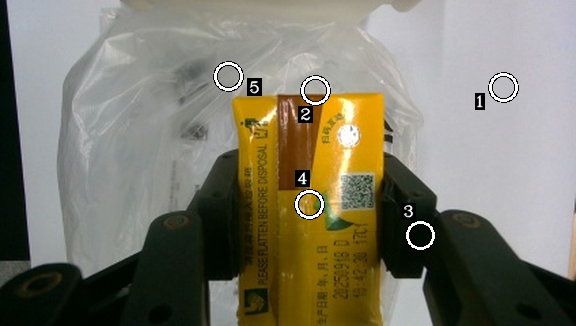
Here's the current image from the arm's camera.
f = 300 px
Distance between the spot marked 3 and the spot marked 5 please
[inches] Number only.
7.0

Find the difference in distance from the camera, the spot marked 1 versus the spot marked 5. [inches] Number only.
1.9

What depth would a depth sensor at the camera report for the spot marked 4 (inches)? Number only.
3.1

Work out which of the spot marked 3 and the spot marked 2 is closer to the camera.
spot marked 3

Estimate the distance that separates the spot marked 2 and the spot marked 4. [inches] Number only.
6.8

